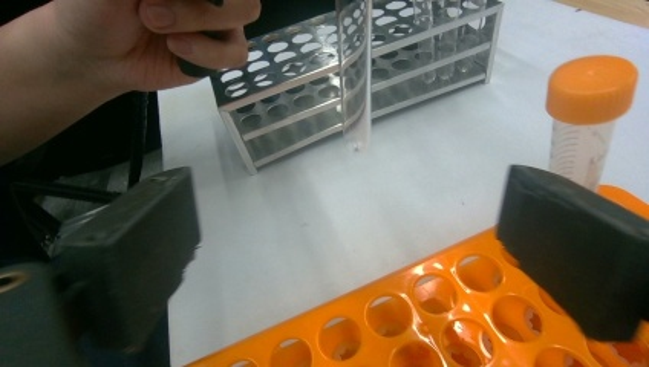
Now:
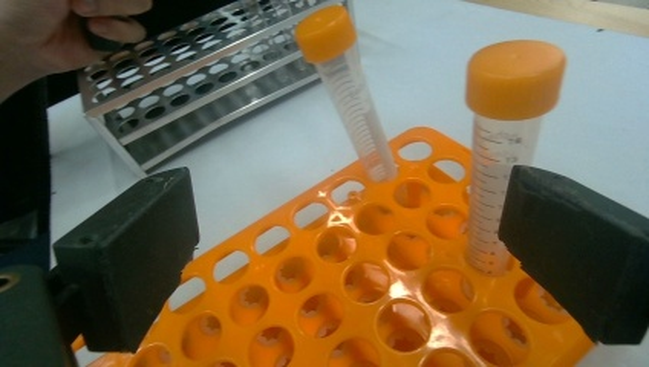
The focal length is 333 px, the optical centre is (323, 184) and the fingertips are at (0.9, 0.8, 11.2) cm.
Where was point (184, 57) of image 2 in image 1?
[315, 58]
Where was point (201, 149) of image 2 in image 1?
[314, 153]
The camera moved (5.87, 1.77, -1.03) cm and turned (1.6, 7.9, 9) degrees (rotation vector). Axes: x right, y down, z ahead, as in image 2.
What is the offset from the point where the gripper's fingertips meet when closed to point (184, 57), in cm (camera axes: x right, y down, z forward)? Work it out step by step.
Match in image 1: (315, 58)
Lens distortion: small
Without the rotation = (315, 58) rotated by (-1.6, -7.9, -9) degrees = (250, 73)
Parallax in x = 250 - 184 = 66 px
Pixels from centre = 250 - 323 = -73 px
Depth = (focal length * move right - pixels from centre * move ahead) / parallax = (333 * 5.87 - (-73) * (-1.03)) / 66 = (1954.71 - 75.19) / 66 = 1879.52 / 66 = 28.5 cm
Right of the camera = (x - centre x) * depth / focal length = (184 - 323) * 28.5 / 333 = -11.9 cm
Down from the camera = (y - centre y) * depth / focal length = (57 - 184) * 28.5 / 333 = -10.9 cm
From the fingertips = (right, down, depth) - fingertips = (-11.9, -10.9, 28.5) - (0.9, 0.8, 11.2) = (-12.8, -11.7, 17.3) cm
If I closed now, would that point be between the fingertips? no
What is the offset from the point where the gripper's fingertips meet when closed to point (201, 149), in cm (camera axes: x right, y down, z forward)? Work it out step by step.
Match in image 1: (314, 153)
Lens distortion: small
Without the rotation = (314, 153) rotated by (-1.6, -7.9, -9) degrees = (264, 167)
Parallax in x = 264 - 201 = 63 px
Pixels from centre = 264 - 323 = -59 px
Depth = (focal length * move right - pixels from centre * move ahead) / parallax = (333 * 5.87 - (-59) * (-1.03)) / 63 = (1954.71 - 60.77) / 63 = 1893.94 / 63 = 30.1 cm
Right of the camera = (x - centre x) * depth / focal length = (201 - 323) * 30.1 / 333 = -11.0 cm
Down from the camera = (y - centre y) * depth / focal length = (149 - 184) * 30.1 / 333 = -3.2 cm
From the fingertips = (right, down, depth) - fingertips = (-11.0, -3.2, 30.1) - (0.9, 0.8, 11.2) = (-11.9, -4.0, 18.9) cm
If I closed now, would that point be between the fingertips? no
